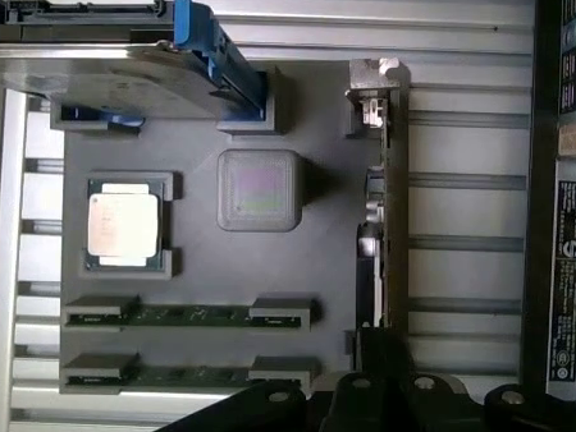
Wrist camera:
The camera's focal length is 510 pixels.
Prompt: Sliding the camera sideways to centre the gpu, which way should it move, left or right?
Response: right

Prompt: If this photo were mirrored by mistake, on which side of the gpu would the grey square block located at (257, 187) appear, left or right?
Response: right

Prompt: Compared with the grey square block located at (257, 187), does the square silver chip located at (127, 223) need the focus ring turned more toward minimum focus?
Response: no

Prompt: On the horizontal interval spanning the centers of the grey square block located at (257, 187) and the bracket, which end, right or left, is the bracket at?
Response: right

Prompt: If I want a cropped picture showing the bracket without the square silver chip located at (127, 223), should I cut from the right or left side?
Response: left

